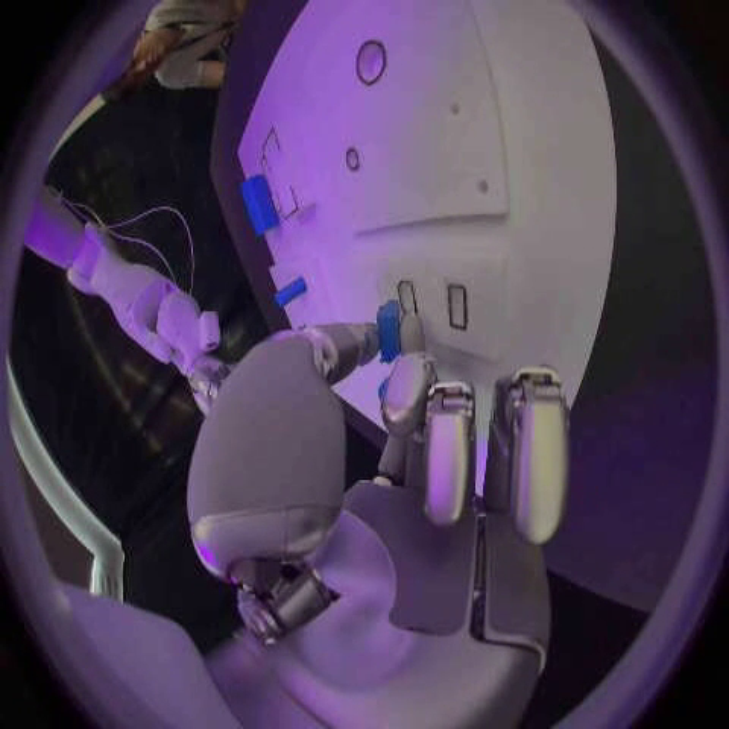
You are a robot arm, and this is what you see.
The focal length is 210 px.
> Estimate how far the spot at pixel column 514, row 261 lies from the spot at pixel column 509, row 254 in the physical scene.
4 millimeters
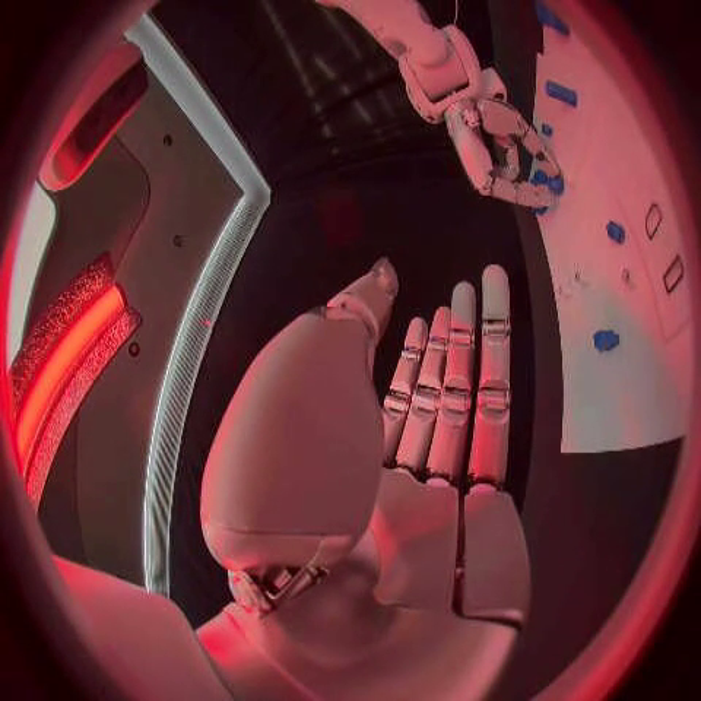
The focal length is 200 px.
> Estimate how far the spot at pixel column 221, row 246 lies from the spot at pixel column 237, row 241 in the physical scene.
133 millimeters
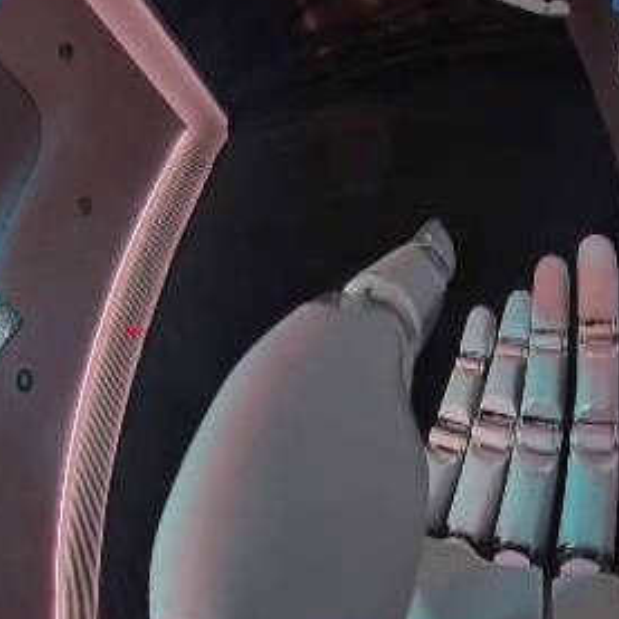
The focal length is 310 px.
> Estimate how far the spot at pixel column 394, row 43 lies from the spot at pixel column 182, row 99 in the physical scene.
1094 millimeters
